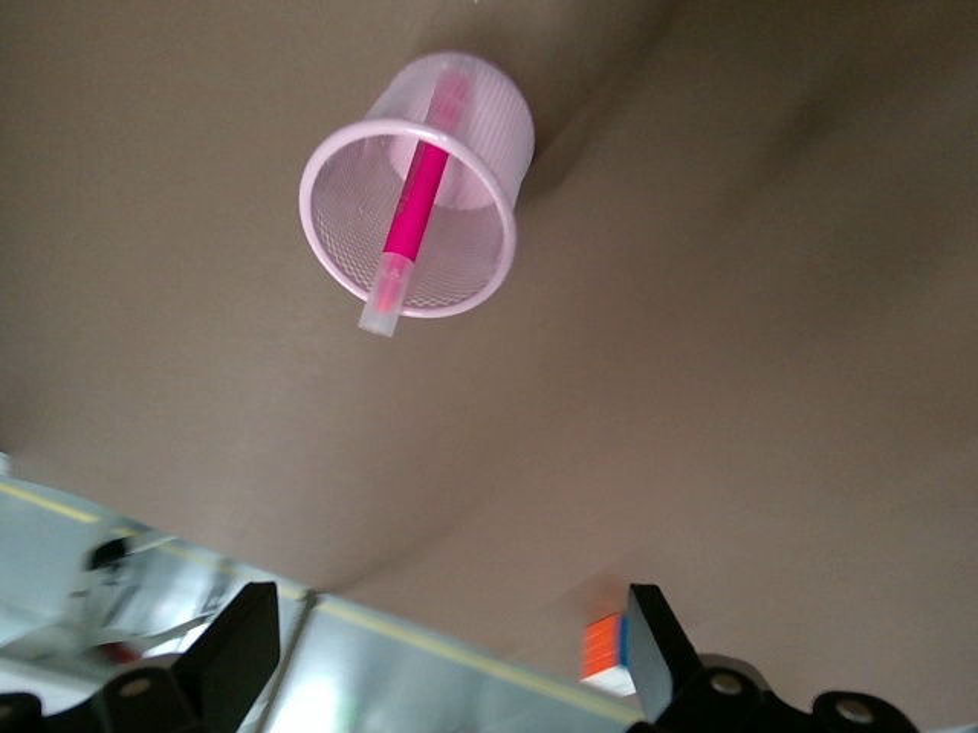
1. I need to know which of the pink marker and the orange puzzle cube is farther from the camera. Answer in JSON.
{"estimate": "orange puzzle cube"}
